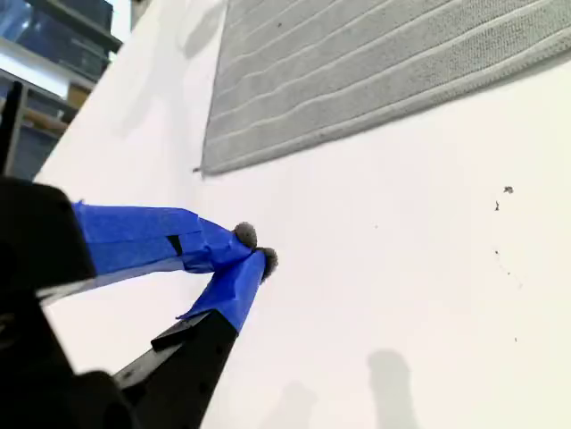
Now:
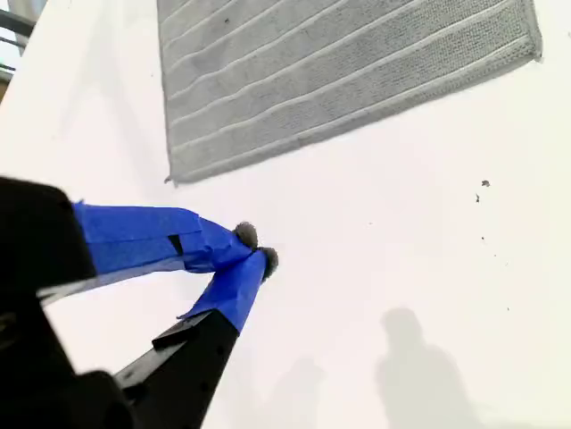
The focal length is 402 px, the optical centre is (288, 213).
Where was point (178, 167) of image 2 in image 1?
[209, 159]
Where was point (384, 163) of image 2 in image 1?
[401, 161]
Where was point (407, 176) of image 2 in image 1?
[421, 176]
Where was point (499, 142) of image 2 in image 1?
[529, 143]
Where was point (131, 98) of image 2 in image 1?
[186, 96]
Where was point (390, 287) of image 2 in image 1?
[382, 297]
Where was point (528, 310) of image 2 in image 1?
[537, 342]
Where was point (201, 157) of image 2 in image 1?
[230, 151]
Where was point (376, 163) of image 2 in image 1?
[392, 161]
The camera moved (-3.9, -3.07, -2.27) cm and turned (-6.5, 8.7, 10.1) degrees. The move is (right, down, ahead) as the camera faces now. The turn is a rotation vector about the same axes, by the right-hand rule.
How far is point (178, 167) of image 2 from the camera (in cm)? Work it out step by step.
In image 1: (209, 159)
Lens distortion: small
Without the rotation = (209, 159) rotated by (6.5, -8.7, -10.1) degrees = (128, 130)
Parallax in x = 128 − 178 = -50 px
Pixels from centre = 128 − 288 = -160 px
Depth = (focal length × move right − pixels from centre × move ahead) / parallax = (402 × (-3.9) − (-160) × (-2.27)) / (-50) = (-1567.8 − 363.2) / (-50) = -1931 / (-50) = 38.6 cm
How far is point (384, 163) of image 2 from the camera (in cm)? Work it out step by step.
In image 1: (401, 161)
Lens distortion: small
Without the rotation = (401, 161) rotated by (6.5, -8.7, -10.1) degrees = (325, 102)
Parallax in y = 102 − 163 = -61 px
Pixels from centre = 102 − 213 = -111 px
Depth = (focal length × move down − pixels from centre × move ahead) / parallax = (402 × (-3.07) − (-111) × (-2.27)) / (-61) = (-1234.14 − 251.97) / (-61) = -1486.11 / (-61) = 24.4 cm
